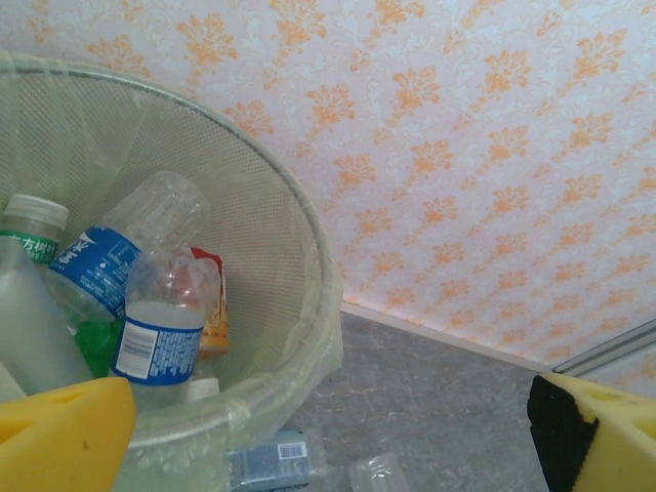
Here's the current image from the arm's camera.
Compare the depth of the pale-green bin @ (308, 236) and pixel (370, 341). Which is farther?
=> pixel (370, 341)
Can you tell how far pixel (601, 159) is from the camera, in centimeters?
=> 50.7 centimeters
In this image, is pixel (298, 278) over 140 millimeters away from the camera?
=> yes
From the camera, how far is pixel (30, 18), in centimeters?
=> 37.9 centimeters
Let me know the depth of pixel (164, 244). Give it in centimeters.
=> 31.7 centimeters
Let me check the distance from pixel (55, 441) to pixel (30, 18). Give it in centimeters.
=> 45.9 centimeters
